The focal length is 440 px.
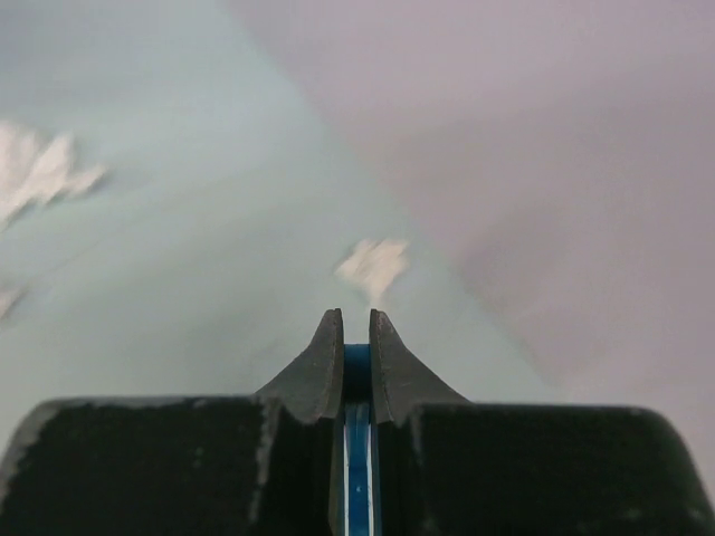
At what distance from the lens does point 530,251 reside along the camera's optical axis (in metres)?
0.43

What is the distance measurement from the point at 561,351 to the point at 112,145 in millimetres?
482

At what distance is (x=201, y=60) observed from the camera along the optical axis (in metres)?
0.50

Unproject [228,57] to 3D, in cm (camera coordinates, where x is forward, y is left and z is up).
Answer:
(52.7, 16.3, 26.0)

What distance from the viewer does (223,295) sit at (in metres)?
0.37

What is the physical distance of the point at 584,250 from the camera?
39.1 cm

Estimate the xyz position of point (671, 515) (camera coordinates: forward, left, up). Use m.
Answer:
(0.030, -0.022, -0.017)

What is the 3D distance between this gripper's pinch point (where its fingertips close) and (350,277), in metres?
0.29

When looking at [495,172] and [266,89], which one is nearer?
[495,172]

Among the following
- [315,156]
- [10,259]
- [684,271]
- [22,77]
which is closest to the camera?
[10,259]

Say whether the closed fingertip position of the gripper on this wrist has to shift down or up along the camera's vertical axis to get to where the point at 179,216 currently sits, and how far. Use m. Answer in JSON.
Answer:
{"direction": "up", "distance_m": 0.066}

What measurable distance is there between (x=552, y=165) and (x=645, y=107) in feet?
0.26

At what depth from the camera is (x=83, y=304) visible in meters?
0.32

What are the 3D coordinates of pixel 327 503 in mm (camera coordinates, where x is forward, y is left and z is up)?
(64, 5, -34)

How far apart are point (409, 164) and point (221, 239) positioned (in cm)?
21.2

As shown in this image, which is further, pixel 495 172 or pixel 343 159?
pixel 343 159

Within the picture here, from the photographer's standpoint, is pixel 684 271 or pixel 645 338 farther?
pixel 645 338

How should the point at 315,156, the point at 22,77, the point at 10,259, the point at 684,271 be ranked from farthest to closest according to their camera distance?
1. the point at 315,156
2. the point at 22,77
3. the point at 684,271
4. the point at 10,259

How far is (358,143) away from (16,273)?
1.136 feet

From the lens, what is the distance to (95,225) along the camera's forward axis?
35.1 centimetres

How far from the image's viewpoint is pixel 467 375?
0.45 metres

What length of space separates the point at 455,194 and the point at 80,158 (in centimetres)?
34.9

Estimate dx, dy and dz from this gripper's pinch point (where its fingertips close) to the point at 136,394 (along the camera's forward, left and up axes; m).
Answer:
(0.154, 0.157, -0.070)

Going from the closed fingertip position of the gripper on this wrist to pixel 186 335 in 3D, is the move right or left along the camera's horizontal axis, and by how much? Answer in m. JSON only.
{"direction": "left", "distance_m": 0.136}

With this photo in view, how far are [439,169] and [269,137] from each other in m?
0.19

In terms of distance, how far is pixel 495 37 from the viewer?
1.178 ft

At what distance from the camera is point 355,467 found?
0.339 feet
